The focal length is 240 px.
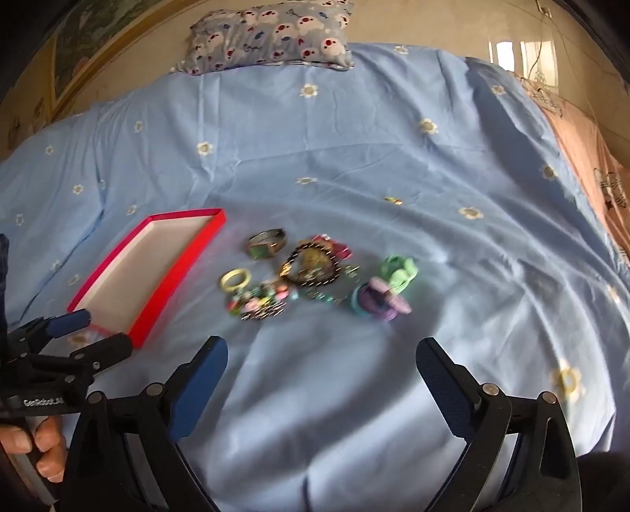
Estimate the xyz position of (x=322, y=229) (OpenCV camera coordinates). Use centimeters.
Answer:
(0.4, -7.0, 41.8)

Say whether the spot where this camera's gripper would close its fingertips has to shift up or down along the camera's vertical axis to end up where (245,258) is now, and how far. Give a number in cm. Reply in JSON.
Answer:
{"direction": "up", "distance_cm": 5.4}

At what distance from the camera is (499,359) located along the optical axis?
6.90 inches

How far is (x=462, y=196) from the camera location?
1.620 feet

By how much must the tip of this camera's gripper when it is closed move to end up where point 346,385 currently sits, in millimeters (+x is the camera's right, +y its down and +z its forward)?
(19, 55, 46)

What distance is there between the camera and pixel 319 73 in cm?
52.9

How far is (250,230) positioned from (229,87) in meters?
0.499

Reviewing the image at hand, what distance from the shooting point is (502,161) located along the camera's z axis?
1.510 feet

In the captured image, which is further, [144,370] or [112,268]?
[112,268]

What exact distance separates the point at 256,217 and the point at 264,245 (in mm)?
140

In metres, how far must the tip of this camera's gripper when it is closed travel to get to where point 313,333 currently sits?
0.107

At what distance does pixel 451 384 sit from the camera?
0.072 metres

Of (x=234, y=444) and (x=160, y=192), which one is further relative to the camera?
(x=160, y=192)

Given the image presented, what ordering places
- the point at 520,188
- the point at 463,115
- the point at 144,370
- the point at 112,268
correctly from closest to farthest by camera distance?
the point at 144,370 → the point at 112,268 → the point at 520,188 → the point at 463,115

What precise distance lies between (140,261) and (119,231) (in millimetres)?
283

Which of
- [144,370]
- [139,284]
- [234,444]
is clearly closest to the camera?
[234,444]

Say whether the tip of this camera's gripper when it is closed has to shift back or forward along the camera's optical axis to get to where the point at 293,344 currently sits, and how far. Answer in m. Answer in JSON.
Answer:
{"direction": "forward", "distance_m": 0.091}

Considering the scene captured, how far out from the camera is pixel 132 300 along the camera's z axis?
0.273m

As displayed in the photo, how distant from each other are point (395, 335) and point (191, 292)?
258 mm

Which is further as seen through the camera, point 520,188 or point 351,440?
point 520,188

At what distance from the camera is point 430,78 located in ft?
1.678

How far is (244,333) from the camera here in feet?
0.764

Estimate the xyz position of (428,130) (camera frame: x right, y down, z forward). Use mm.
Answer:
(297, -382, 535)

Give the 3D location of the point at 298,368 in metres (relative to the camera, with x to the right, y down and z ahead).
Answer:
(-0.018, 0.083, 0.192)

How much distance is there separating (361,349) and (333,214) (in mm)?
321

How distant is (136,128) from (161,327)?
2.545ft

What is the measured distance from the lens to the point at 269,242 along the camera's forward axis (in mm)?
371
